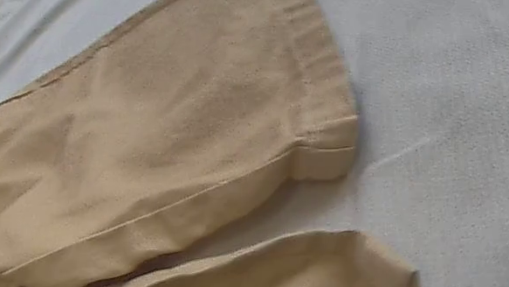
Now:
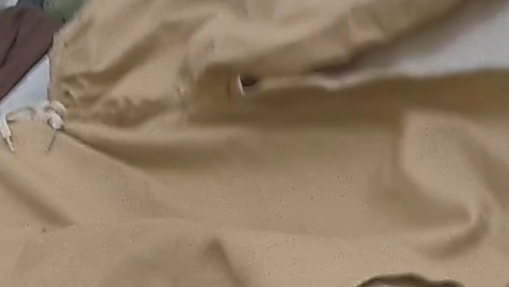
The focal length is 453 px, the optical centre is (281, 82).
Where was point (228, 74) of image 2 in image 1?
[4, 286]
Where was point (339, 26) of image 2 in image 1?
[116, 233]
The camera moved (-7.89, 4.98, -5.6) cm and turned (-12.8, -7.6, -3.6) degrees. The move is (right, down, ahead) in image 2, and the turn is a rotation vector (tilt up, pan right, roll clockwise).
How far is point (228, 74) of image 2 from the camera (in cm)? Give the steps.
In image 1: (4, 286)
Lens distortion: too large to triangulate
Depth by eye ≈ 27.6 cm
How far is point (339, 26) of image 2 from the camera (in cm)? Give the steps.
In image 1: (116, 233)
Lens distortion: too large to triangulate
Depth by eye ≈ 25.3 cm
